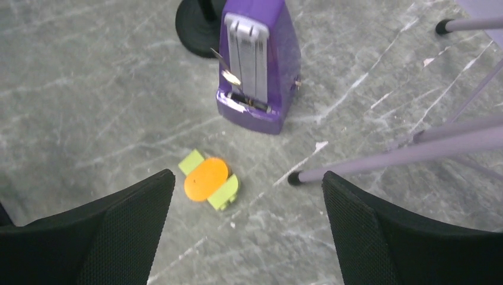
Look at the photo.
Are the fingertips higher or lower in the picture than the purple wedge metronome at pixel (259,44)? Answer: lower
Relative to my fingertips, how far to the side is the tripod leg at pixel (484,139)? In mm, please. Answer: right 143 mm
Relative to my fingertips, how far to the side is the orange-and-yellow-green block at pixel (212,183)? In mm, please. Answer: left 51 mm
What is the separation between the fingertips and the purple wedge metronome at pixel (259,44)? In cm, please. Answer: 9.9 cm
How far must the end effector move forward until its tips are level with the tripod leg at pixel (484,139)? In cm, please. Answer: 1.8 cm
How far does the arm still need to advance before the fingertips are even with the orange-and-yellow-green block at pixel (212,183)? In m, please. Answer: 0.089 m
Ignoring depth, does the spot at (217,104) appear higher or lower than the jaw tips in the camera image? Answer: higher
